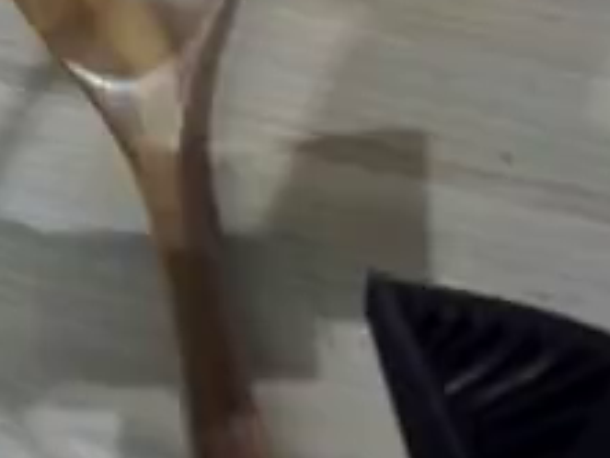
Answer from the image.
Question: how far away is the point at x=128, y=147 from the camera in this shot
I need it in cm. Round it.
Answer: 24

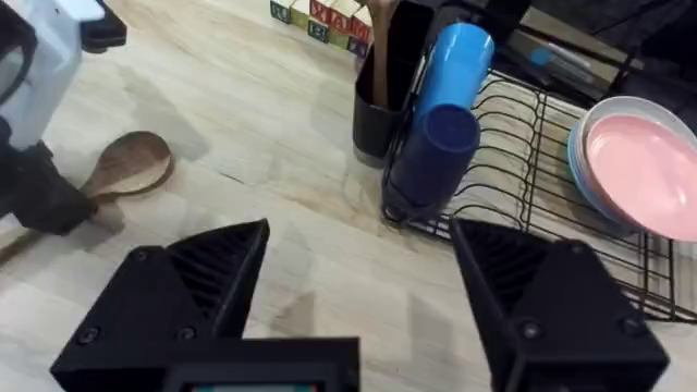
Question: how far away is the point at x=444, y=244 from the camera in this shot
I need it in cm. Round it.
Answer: 47

